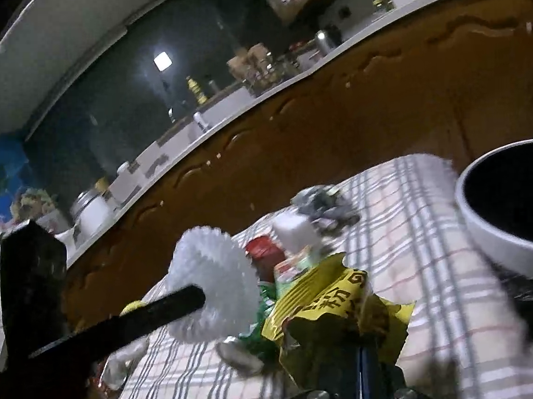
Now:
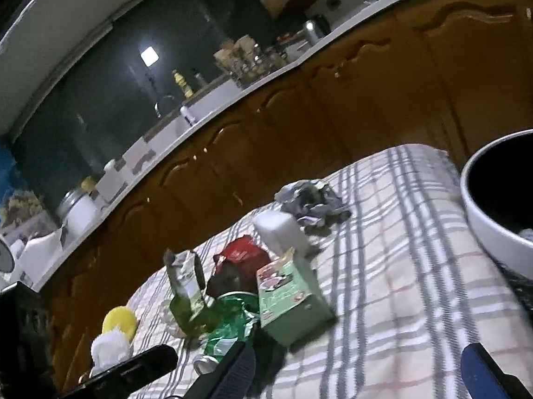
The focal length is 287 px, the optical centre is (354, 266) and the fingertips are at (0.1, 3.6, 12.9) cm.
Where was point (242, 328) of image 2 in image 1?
[262, 314]
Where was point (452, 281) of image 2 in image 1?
[447, 272]
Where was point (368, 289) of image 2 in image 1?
[375, 281]
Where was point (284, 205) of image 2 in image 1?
[299, 209]
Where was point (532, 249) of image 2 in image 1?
[513, 243]
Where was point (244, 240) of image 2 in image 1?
[262, 239]
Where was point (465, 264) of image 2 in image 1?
[458, 258]
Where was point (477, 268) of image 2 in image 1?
[468, 261]
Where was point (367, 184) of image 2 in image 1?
[376, 191]
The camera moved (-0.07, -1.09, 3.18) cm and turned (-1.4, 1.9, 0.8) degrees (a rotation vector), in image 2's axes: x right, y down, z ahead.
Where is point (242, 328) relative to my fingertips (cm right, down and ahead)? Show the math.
Match in image 1: (262, 314)
Lens distortion: too large to triangulate
Estimated depth ≈ 21.1 cm
Right of the camera ≈ -8.8 cm
Down from the camera ≈ 5.0 cm
Offset = (right, down, depth) - fingertips = (-8.8, 5.0, 21.1) - (0.1, 3.6, 12.9) = (-8.9, 1.4, 8.2) cm
Would closing now pinch that exact spot? no
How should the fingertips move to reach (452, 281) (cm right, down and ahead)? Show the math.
Match in image 1: (447, 272)
Lens distortion: too large to triangulate
Estimated depth ≈ 17.5 cm
Right of the camera ≈ 6.3 cm
Down from the camera ≈ 1.0 cm
Offset = (right, down, depth) - fingertips = (6.3, 1.0, 17.5) - (0.1, 3.6, 12.9) = (6.2, -2.6, 4.6) cm
Would closing now pinch that exact spot? no
